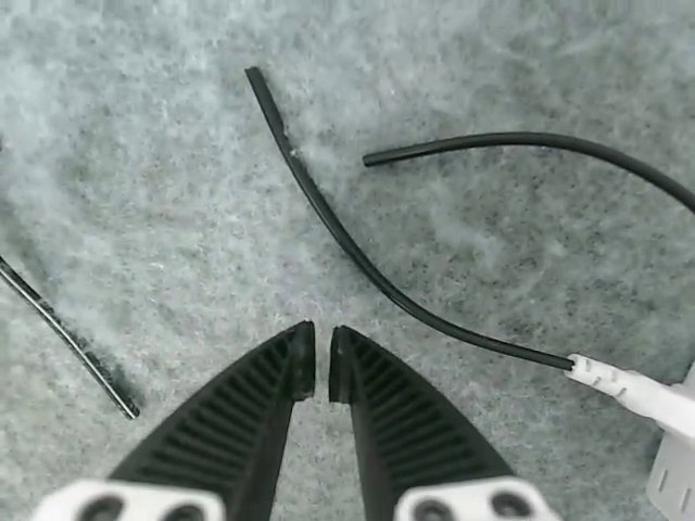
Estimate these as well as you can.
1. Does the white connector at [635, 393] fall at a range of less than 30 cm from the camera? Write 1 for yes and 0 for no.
1
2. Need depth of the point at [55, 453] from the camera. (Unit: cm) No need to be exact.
16 cm.
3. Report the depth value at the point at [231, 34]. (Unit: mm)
132 mm.
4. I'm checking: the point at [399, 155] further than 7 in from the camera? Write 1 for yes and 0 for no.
0
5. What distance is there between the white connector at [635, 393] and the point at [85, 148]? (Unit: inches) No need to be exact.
7 in.
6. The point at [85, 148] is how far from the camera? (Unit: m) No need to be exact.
0.14 m.
